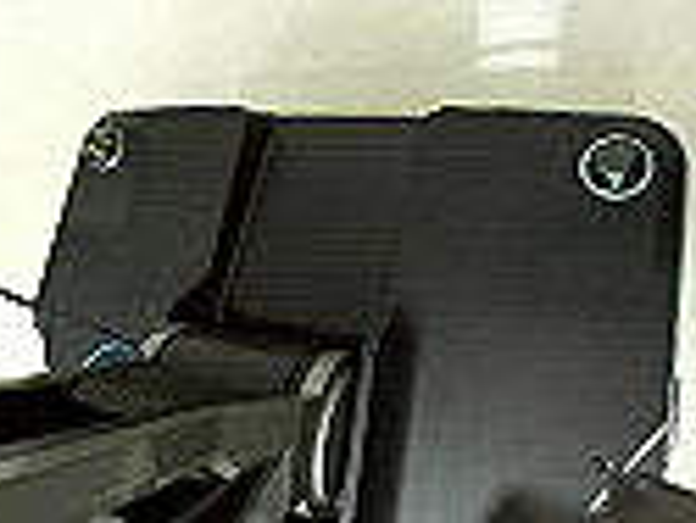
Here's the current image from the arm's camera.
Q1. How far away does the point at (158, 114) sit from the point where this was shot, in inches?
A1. Roughly 23.4 inches.

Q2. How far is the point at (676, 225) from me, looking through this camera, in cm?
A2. Roughly 37.8 centimeters.

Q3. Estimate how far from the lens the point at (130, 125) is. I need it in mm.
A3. Roughly 597 millimeters.

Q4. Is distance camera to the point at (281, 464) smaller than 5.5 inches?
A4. No.

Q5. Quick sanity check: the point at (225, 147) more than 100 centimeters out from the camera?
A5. No.

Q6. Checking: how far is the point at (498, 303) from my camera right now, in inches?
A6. Roughly 16.2 inches.

